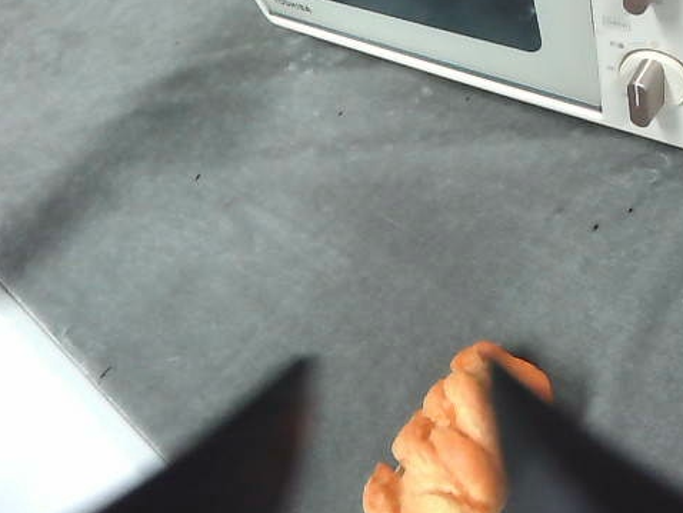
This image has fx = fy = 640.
With the gripper as reference, the bread sits to the right.
The approach depth from the fingertips to the bread is about 12 cm.
